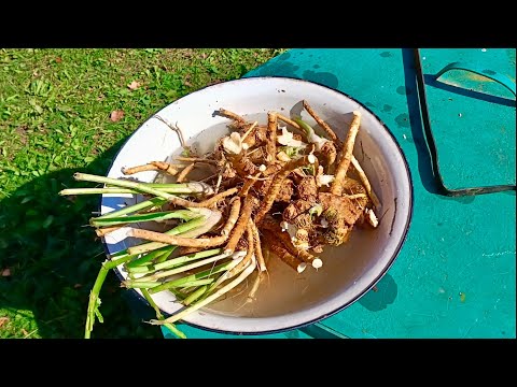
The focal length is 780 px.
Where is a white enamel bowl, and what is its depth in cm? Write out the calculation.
Pixel: (282, 280)
Opposite edges: (164, 108), (379, 277)
Span in the image = √((379 − 164)² + (277 − 108)²) = 273 px
Actual span ≈ 36.9 cm
Distance = focal length × actual span / span in the image = 780 × 36.9 / 273 = 105.4 cm
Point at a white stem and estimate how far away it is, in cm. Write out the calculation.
Pixel: (208, 298)
Opposite edges: (152, 324), (254, 269)
Span in the image = √((254 − 152)² + (324 − 269)²) = 116 px
Actual span ≈ 15.3 cm
Distance = focal length × actual span / span in the image = 780 × 15.3 / 116 = 102.9 cm
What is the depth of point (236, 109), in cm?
112.8
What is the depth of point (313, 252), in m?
1.071
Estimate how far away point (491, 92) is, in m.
1.232
